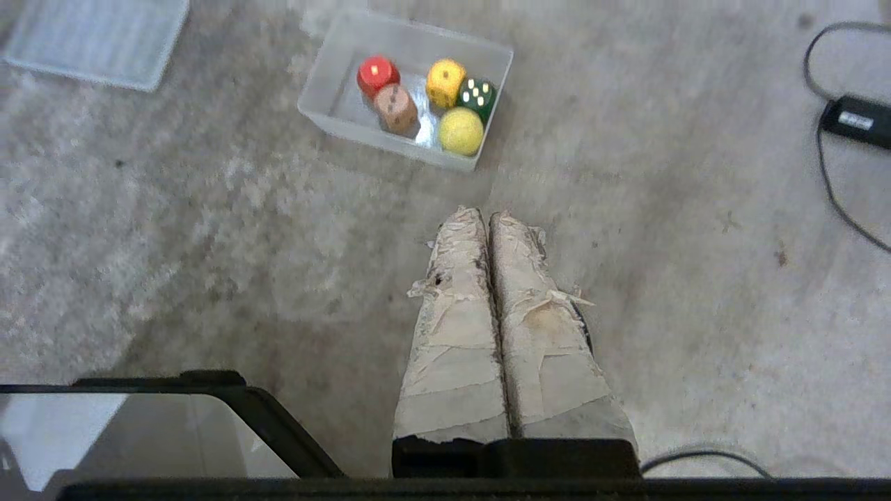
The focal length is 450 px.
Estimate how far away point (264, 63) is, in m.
0.716
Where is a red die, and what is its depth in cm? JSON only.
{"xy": [379, 74], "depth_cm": 64.4}
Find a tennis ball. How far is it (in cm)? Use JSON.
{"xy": [459, 122], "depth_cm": 61.3}
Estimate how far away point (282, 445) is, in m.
0.385
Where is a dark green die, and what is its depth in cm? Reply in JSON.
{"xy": [477, 89], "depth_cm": 63.1}
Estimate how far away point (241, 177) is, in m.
0.679
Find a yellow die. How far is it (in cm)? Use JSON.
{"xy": [447, 74], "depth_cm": 63.7}
